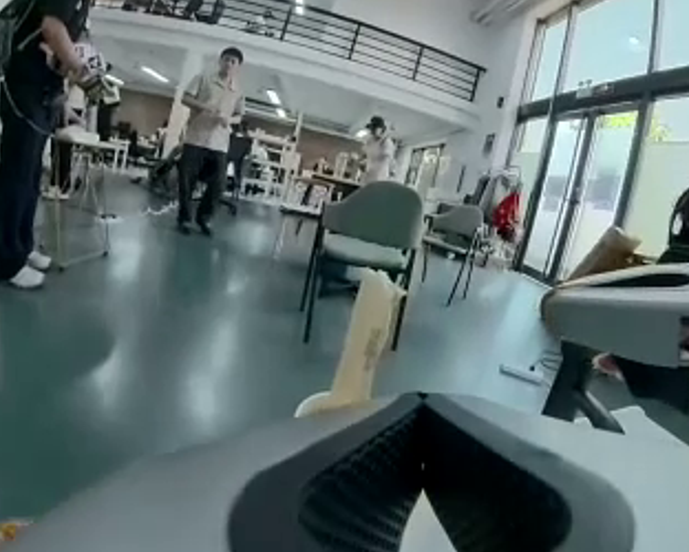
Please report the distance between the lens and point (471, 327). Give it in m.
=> It's about 2.11 m away.
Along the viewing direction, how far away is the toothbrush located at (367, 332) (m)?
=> It's 0.28 m away.
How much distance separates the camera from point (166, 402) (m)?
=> Estimated at 1.06 m.
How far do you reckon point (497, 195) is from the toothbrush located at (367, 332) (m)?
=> I get 4.76 m.
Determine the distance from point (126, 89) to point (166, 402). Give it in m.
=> approx 7.93 m
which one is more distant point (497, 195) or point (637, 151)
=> Point (497, 195) is the more distant one.
